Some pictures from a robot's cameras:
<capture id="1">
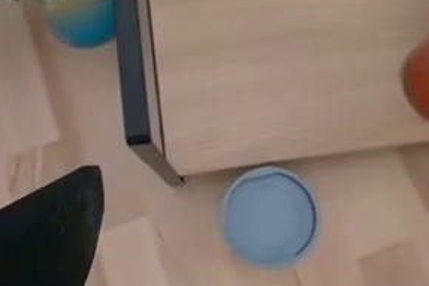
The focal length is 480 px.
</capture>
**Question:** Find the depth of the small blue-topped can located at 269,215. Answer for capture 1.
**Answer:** About 32.4cm

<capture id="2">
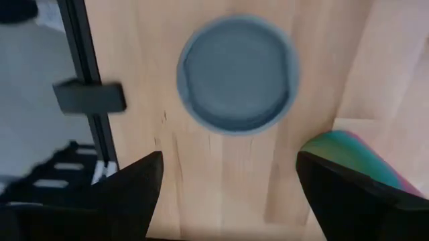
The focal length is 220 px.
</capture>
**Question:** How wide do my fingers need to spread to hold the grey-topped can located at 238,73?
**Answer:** About 9.4cm

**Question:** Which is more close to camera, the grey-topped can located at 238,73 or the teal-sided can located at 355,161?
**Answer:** The teal-sided can

